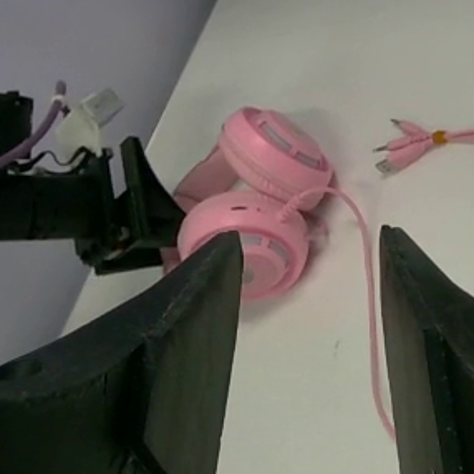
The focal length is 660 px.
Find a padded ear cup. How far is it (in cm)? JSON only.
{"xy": [272, 242], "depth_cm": 50.0}
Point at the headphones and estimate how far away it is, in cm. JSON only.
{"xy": [261, 151], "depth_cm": 50.1}
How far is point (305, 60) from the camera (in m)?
0.687
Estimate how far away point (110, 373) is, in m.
0.070
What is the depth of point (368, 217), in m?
0.526
